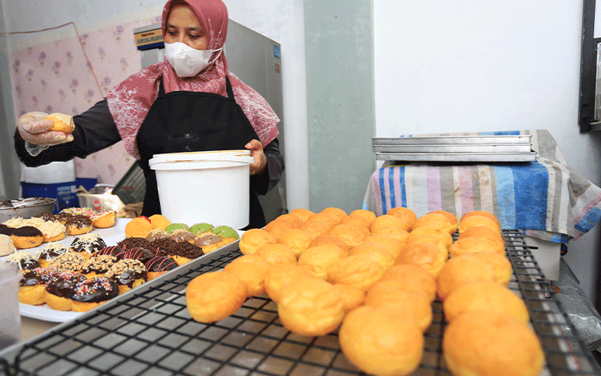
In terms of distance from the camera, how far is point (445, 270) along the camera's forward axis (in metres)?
0.56

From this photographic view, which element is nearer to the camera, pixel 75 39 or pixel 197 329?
pixel 197 329

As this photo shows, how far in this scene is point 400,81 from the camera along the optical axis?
2.64 metres

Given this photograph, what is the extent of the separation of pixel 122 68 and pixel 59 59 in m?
1.02

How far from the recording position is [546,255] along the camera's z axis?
1.72m

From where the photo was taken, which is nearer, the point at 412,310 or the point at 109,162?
the point at 412,310

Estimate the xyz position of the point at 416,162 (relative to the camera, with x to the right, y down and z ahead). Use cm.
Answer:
(69, -15, 206)

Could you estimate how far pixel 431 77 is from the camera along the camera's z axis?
2555mm

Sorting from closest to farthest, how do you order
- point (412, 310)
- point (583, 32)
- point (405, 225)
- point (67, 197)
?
point (412, 310) → point (405, 225) → point (583, 32) → point (67, 197)

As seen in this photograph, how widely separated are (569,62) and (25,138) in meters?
2.97

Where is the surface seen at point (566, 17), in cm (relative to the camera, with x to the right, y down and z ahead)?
(169, -109, 222)

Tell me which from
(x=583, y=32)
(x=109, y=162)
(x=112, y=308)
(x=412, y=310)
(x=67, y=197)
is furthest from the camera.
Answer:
(x=109, y=162)

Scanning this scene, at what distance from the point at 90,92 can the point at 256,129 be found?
3.28 m

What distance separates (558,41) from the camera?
2246 mm

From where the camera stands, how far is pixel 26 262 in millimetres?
826

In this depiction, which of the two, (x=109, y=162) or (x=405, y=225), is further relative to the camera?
(x=109, y=162)

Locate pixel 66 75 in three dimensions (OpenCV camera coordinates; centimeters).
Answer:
(-283, -136, 420)

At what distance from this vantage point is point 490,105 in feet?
7.99

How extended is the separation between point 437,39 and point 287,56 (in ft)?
4.03

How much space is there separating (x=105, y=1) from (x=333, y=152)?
322cm

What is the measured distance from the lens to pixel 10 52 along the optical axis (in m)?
4.54

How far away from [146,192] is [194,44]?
762 mm

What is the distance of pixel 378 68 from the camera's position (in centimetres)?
269
